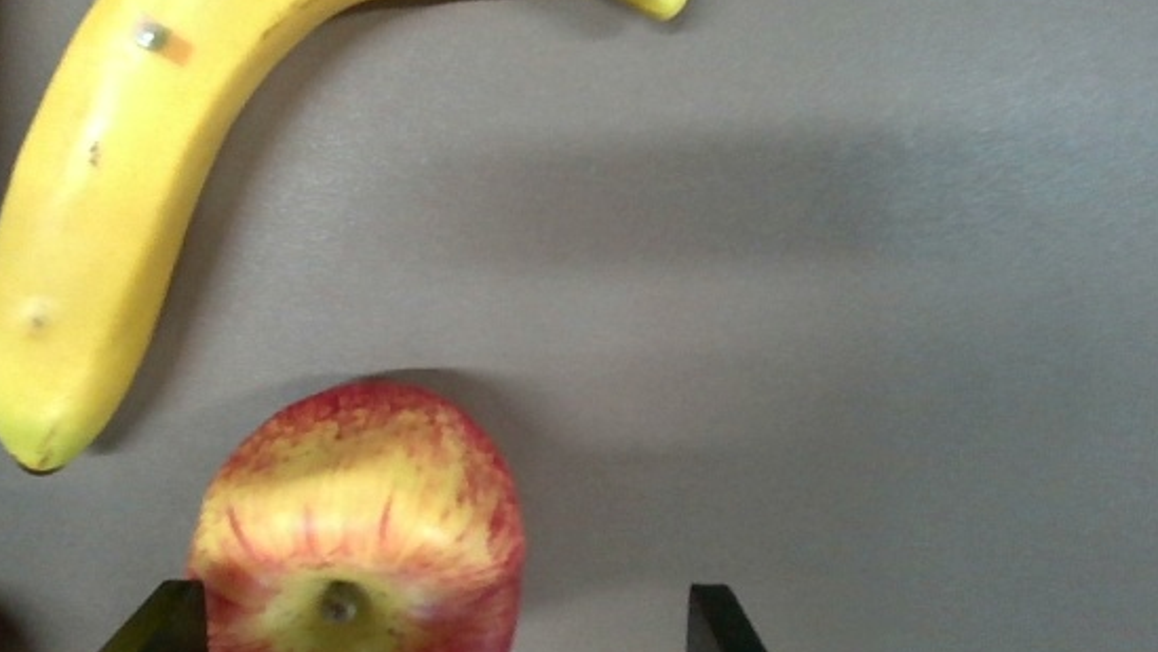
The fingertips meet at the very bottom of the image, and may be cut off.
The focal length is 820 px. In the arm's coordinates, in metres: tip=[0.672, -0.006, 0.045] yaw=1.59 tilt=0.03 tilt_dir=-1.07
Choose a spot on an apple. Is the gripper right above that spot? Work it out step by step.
Apple: pixel (357, 543)
Where the gripper would land: (447, 628)
Offset right in the image ≈ -0.014 m
Offset up in the image ≈ 0.024 m
Image right, in the arm's axes = (cos(yaw), sin(yaw)) = (cos(1.59), sin(1.59)) = (-0.019, 1.000)
Image up, in the arm's axes = (-sin(yaw), cos(yaw)) = (-1.000, -0.019)
Move = offset right × image right + offset up × image up = -0.014 × (-0.019, 1.000) + 0.024 × (-1.000, -0.019) = (-0.024, -0.014) m
Target = tip + move = (0.672, -0.006) + (-0.024, -0.014) = (0.648, -0.020) m
Distance to move = √((-0.024)² + (-0.014)²) = 0.028 m
Lined up (within 0.02 m)? 0.028 ≥ 0.02, so no
